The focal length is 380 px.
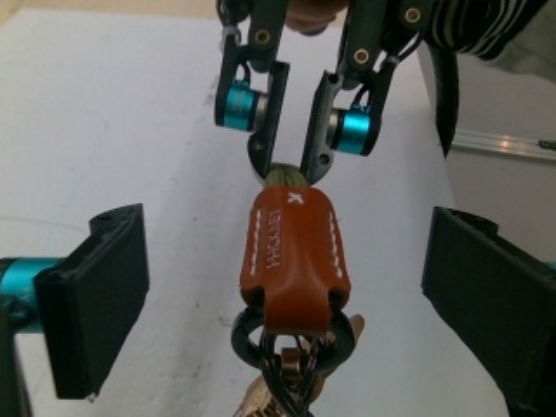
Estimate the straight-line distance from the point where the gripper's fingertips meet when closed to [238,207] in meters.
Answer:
0.181

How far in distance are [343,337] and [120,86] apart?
374 millimetres

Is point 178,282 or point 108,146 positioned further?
point 108,146

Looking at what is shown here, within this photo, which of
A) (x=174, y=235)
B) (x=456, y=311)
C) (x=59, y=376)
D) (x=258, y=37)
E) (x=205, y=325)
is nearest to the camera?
(x=59, y=376)

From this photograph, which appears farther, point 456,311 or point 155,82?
point 155,82

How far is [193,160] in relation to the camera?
31.9 cm

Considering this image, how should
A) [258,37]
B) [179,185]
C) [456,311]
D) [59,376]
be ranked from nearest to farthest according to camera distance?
1. [59,376]
2. [456,311]
3. [258,37]
4. [179,185]

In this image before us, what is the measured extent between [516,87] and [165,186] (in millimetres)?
1301

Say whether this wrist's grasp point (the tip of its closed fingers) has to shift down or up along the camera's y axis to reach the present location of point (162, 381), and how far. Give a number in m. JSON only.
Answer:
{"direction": "down", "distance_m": 0.093}

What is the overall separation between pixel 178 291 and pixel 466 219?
199 mm

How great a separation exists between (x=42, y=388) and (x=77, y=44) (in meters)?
0.379

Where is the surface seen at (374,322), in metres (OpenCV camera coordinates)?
(0.060, 0.072, 0.244)

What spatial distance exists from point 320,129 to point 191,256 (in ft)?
0.540

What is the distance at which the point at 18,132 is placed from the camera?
0.328m

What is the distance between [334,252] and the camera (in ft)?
0.284

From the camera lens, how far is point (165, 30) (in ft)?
1.461

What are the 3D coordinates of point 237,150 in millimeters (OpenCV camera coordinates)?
(-36, -51, 330)

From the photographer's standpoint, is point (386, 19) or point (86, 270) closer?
point (86, 270)

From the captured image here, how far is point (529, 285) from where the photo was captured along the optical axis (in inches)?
2.69

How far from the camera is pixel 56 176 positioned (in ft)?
0.985

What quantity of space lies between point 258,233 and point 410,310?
0.630 feet

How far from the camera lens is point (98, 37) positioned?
0.431 m

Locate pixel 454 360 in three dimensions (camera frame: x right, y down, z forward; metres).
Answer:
(0.105, 0.091, 0.233)

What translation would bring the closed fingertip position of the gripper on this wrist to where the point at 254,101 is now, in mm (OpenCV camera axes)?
(-9, -44, 15)

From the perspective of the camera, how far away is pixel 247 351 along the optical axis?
87 millimetres

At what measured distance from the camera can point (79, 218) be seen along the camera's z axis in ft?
0.908

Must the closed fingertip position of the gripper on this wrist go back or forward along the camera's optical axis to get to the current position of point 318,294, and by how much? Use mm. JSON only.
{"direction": "back", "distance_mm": 36}
